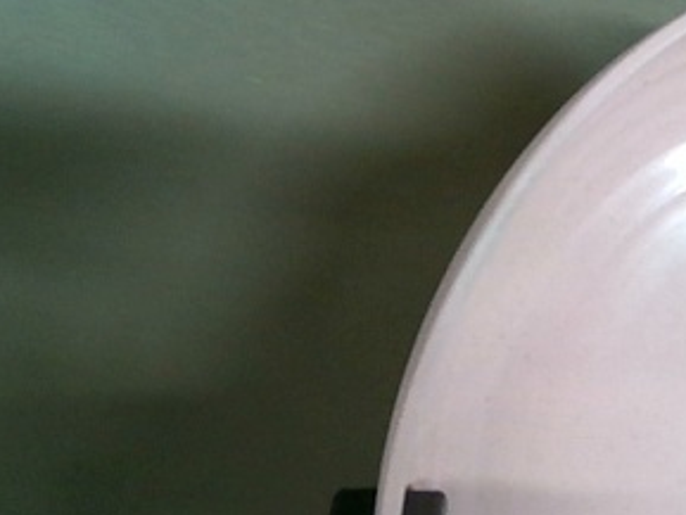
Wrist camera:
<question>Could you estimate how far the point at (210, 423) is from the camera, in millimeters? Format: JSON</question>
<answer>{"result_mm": 225}</answer>
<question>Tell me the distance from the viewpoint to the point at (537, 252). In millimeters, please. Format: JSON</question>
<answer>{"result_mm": 164}</answer>
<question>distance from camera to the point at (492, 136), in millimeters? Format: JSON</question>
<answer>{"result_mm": 229}</answer>
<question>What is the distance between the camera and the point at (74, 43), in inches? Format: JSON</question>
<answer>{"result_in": 7.6}</answer>
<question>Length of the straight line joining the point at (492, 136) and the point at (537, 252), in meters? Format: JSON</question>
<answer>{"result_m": 0.072}</answer>
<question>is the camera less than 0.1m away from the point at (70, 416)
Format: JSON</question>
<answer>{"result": false}</answer>
